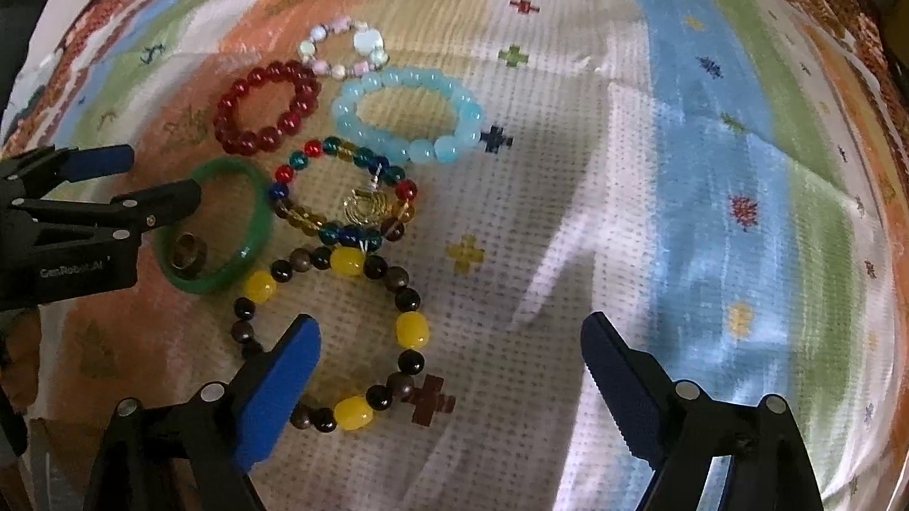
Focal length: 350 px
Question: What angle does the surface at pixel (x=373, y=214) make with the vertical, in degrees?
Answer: about 86 deg

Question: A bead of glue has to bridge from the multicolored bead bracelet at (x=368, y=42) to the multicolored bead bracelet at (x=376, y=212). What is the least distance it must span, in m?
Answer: about 0.042 meters

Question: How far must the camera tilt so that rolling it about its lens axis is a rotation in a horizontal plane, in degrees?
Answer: about 17 deg

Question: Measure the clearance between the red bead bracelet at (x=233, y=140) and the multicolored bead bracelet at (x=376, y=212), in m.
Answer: about 0.013 meters

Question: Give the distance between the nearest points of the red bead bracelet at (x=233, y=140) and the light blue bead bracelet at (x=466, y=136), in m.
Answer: about 0.012 meters

